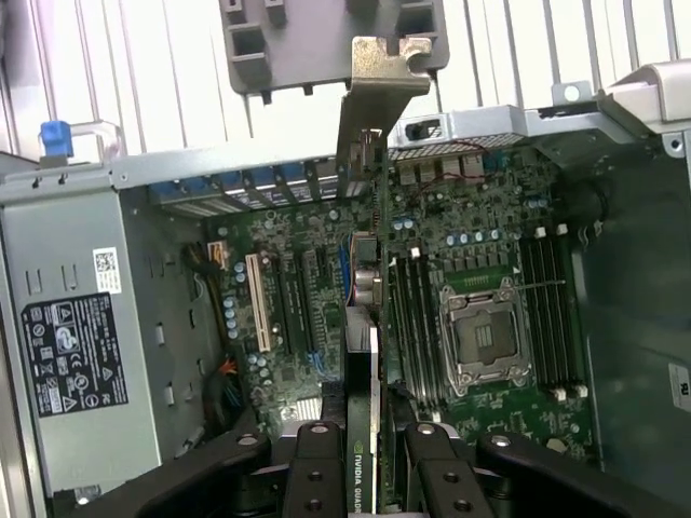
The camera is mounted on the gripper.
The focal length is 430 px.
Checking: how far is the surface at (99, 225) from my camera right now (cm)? 23.5 centimetres.
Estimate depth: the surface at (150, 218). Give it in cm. 27.3 centimetres.
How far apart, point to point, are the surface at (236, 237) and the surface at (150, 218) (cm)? 11.3 centimetres.
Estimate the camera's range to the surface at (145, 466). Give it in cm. 23.9 centimetres.
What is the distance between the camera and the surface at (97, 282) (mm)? 236 millimetres.
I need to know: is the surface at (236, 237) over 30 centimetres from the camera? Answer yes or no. Yes.
